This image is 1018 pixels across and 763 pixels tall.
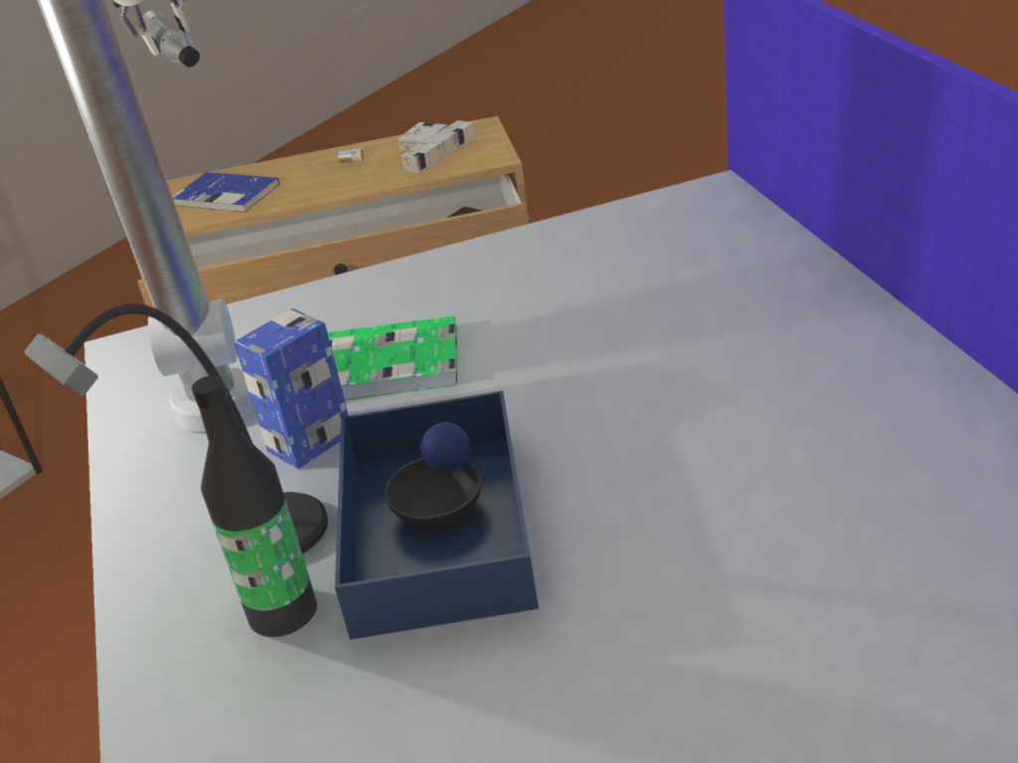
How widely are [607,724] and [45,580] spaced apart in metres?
1.768

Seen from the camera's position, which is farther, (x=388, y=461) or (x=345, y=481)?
(x=388, y=461)

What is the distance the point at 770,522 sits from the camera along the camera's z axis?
1.298 metres

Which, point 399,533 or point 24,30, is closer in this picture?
point 399,533

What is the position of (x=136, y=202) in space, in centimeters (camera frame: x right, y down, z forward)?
(-43.7, -21.1, 138.8)

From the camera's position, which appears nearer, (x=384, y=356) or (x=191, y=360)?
(x=191, y=360)

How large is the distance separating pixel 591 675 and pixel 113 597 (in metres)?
0.559

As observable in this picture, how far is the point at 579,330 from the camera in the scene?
5.487 ft

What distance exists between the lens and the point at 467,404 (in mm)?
1442

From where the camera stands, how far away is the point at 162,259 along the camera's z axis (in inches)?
56.79

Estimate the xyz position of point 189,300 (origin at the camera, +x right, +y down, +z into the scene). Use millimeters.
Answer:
(-403, -102, 1491)

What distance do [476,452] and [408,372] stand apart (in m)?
0.192

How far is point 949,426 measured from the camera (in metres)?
1.392

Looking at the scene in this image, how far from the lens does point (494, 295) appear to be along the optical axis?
5.853 feet

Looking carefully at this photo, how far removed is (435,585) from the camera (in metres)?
1.202

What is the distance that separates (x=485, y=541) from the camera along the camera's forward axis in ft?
4.352

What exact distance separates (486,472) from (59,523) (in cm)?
159.0
